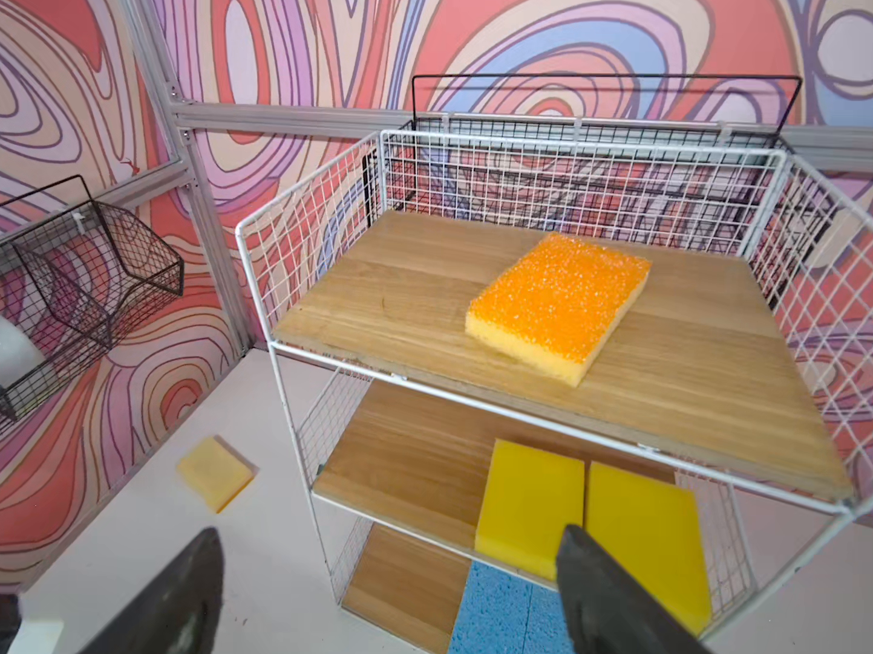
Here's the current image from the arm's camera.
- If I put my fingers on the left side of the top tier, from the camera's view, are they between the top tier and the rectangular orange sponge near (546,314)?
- Yes
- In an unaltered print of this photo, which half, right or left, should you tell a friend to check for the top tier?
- Right
